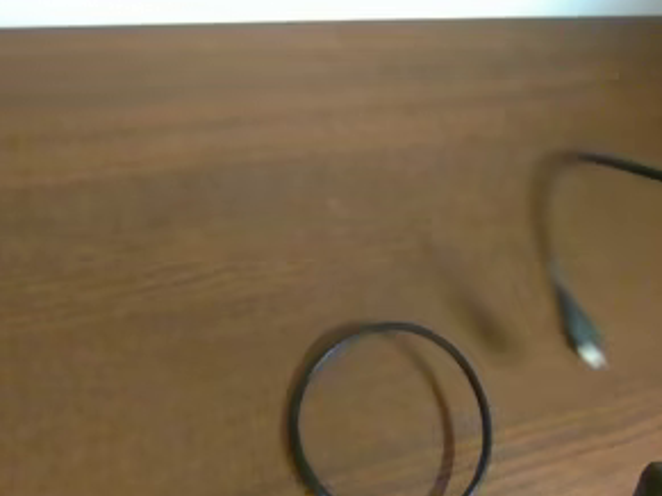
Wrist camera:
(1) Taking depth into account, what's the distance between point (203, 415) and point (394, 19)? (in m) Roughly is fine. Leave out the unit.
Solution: 0.45
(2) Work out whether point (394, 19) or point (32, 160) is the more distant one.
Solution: point (394, 19)
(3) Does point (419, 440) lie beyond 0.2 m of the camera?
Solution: Yes.
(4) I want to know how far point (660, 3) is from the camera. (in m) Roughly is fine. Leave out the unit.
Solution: 0.87
